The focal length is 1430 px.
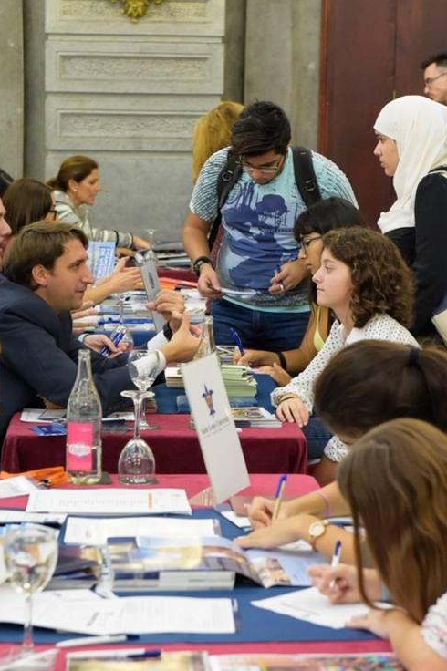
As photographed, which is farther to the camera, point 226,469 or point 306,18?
point 306,18

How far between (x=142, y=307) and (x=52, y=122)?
228 centimetres

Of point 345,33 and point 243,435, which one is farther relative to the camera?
point 345,33

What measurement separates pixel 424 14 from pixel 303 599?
22.7 feet

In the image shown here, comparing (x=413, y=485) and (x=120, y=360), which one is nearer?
(x=413, y=485)

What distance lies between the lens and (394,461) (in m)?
2.15

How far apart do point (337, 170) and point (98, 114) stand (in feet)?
10.5

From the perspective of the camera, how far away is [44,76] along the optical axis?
8.53 m

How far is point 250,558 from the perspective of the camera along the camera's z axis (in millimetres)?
2625

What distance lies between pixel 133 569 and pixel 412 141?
108 inches

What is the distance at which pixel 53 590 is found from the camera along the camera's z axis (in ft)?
7.88

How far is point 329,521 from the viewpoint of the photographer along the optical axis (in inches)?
111

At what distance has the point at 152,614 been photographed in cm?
229

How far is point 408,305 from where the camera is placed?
153 inches

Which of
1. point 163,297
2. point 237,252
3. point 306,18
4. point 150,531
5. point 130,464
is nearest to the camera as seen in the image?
point 150,531

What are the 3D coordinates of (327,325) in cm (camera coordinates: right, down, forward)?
(35, -3, 487)

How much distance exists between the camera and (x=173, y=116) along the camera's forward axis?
816 cm

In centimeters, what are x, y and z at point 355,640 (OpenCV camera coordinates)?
(20, 47, 222)

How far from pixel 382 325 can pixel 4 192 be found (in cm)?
320

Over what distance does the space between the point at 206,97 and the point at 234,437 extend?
5361 millimetres

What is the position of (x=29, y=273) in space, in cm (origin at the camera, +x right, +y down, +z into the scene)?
(-56, -18, 411)

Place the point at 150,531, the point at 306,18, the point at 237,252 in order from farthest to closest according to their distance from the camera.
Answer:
the point at 306,18 > the point at 237,252 > the point at 150,531

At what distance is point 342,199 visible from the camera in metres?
4.89
